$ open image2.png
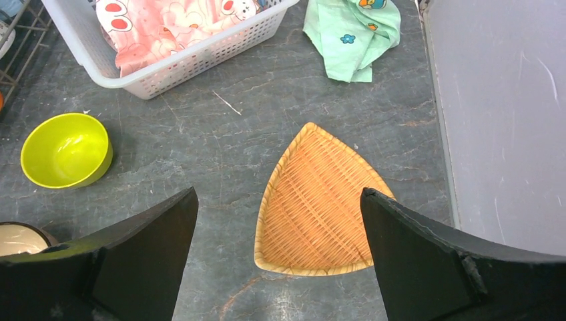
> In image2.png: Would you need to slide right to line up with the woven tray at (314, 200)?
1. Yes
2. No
1. Yes
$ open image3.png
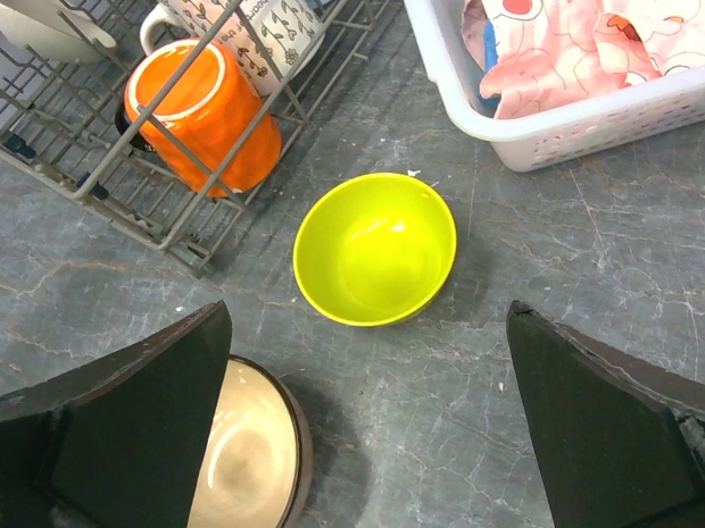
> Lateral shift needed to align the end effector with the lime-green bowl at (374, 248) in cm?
right: 0.3 cm
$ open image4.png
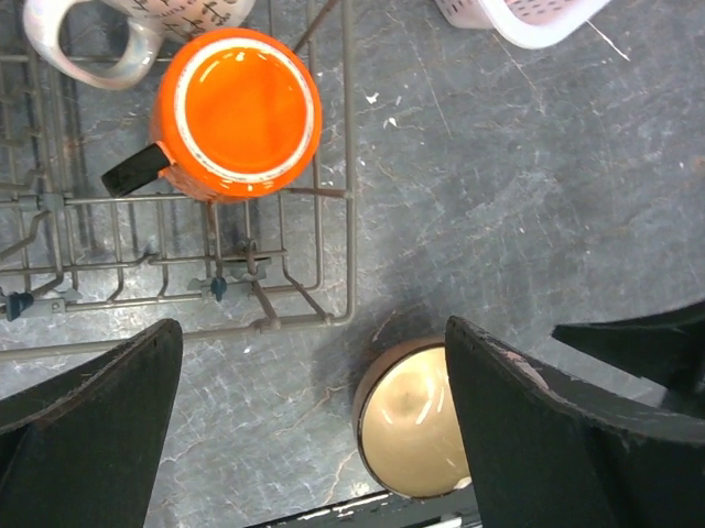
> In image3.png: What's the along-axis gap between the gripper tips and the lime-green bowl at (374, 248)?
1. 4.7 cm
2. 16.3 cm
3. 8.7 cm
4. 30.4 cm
2. 16.3 cm
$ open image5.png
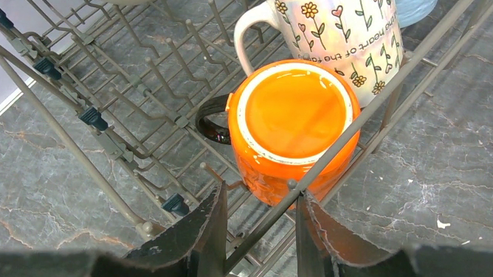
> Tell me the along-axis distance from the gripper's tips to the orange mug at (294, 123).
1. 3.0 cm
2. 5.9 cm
2. 5.9 cm
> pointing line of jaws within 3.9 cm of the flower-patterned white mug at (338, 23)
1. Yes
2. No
2. No
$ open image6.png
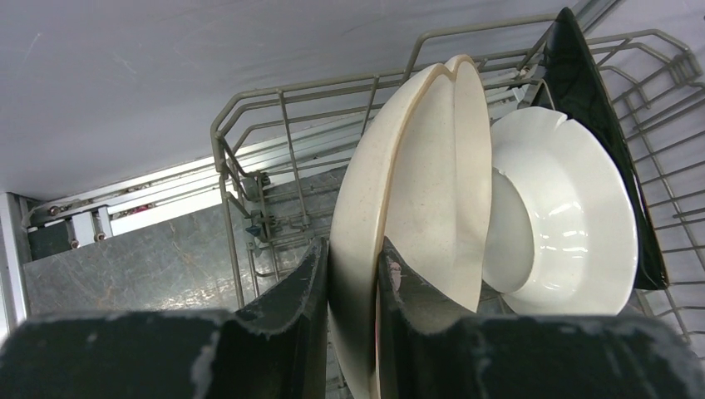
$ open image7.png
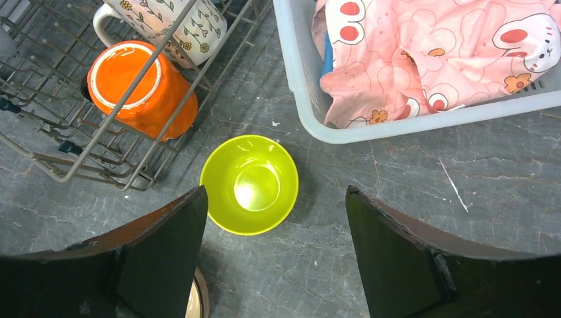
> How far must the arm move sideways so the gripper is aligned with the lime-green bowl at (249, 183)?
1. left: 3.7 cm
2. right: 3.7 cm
1. left: 3.7 cm
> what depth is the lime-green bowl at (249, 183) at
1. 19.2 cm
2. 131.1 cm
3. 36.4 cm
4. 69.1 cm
3. 36.4 cm
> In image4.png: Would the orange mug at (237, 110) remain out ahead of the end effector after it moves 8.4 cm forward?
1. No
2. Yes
2. Yes
